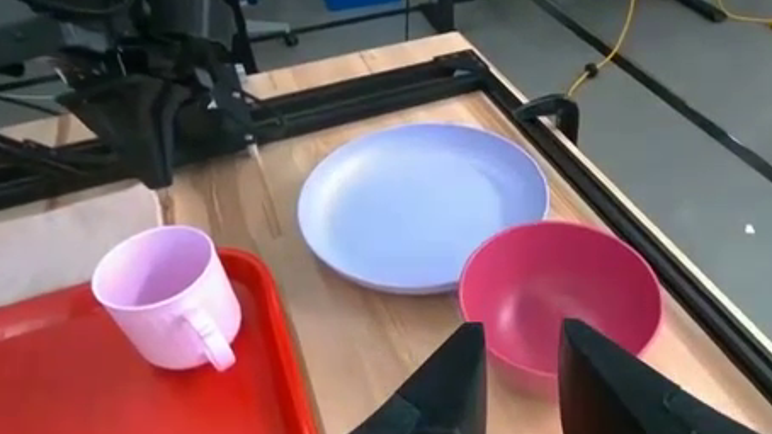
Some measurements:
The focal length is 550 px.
Question: Would someone who claims the pink cup lies right of the image centre be mistaken?
Answer: yes

Question: Should a centred tool travel away from or towards the right side of the frame to grab the pink cup?
Answer: away from

Question: If each half of the frame held a separate inventory, which half's inventory, left or right, would be missing the dark pink bowl located at x=551, y=271?
Answer: left

Question: In a left-to-right scan of the image, is the dark pink bowl located at x=551, y=271 met before or after the midpoint?
Answer: after

